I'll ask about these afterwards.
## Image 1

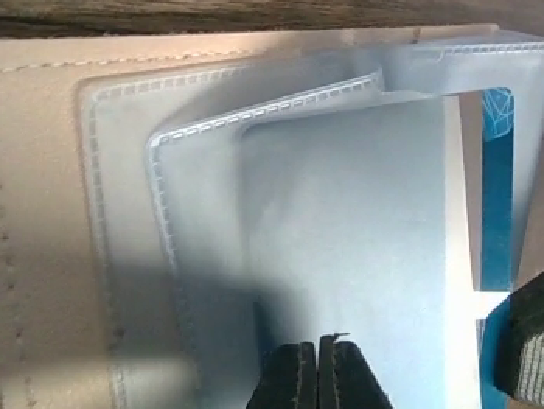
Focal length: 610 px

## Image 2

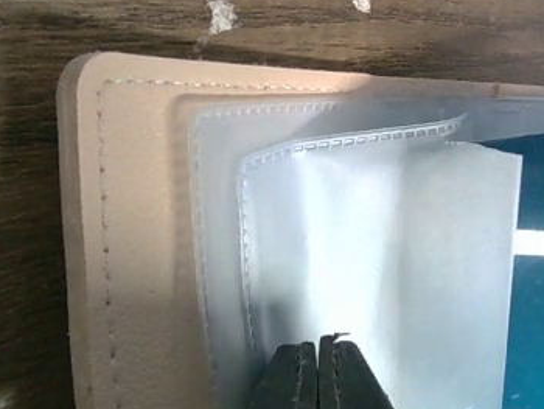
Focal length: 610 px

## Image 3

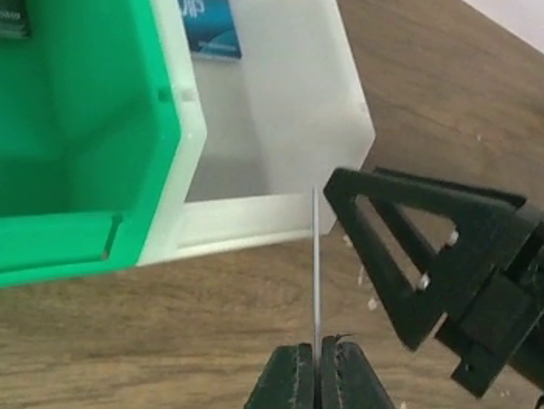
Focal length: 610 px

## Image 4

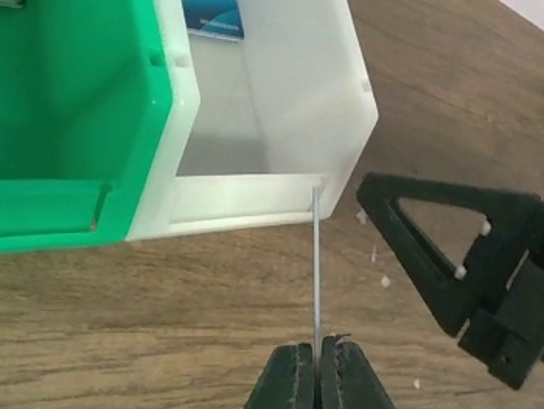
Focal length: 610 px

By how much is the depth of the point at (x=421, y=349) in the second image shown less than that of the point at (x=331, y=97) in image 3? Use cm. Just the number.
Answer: 20.3
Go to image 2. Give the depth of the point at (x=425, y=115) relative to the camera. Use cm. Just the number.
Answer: 11.0
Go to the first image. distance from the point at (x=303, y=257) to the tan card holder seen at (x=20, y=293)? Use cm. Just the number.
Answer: 4.4
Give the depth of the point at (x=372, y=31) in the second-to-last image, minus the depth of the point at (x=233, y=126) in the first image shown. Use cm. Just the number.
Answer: 39.9
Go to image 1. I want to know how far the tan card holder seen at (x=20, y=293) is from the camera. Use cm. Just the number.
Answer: 7.4
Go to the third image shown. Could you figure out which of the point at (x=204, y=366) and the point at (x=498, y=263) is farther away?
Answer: point at (x=204, y=366)
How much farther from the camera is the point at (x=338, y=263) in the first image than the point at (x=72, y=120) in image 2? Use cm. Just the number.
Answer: 3.3
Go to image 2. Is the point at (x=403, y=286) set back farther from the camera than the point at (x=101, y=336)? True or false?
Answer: true
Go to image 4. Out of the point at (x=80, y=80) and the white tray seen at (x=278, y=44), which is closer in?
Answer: point at (x=80, y=80)
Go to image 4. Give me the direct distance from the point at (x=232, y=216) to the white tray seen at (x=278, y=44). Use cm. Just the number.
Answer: 12.1
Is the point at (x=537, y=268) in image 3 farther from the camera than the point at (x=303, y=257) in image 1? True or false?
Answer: true
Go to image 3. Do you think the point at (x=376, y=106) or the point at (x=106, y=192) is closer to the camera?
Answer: point at (x=106, y=192)
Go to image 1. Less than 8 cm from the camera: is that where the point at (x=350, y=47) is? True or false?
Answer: false
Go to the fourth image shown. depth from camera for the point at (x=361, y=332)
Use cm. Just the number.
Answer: 36.7
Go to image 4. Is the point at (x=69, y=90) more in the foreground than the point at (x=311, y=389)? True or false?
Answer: false
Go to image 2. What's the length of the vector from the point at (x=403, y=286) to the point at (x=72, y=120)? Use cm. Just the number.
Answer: 6.7
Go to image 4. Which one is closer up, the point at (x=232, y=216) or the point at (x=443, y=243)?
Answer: point at (x=232, y=216)
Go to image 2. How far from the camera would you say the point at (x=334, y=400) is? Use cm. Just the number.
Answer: 7.4
